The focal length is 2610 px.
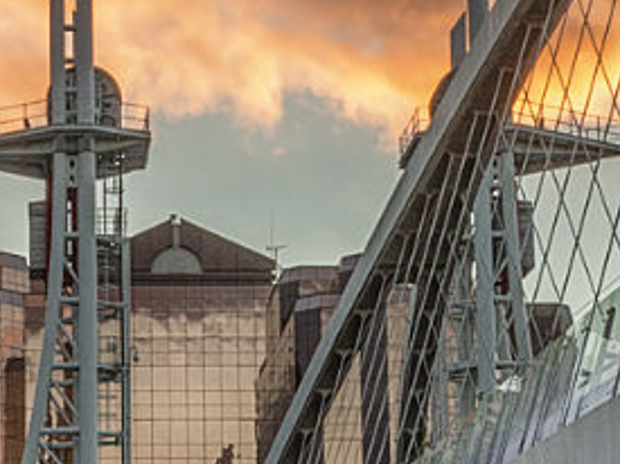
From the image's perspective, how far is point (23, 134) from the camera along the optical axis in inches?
1925

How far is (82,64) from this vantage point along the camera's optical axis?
4824cm

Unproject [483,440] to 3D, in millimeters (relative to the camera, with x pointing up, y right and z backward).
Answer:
(-1972, 1621, -24811)

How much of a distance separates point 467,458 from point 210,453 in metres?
54.4

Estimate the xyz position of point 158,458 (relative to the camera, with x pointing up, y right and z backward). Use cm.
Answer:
(-691, -461, -7931)

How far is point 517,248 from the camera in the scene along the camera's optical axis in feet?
98.0

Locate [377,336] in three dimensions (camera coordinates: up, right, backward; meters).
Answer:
(-1.65, 1.04, -41.26)

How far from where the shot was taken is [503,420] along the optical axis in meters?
24.1

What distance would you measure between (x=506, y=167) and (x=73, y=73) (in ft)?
67.1

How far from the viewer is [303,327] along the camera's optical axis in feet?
262

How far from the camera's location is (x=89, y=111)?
4881cm

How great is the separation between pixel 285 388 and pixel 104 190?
2813cm

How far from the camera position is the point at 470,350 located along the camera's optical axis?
37.3 meters

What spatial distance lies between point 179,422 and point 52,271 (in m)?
32.2

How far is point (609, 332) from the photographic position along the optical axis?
20.7 m

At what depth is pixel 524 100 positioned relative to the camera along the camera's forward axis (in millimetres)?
30908

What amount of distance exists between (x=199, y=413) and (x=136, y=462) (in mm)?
2453
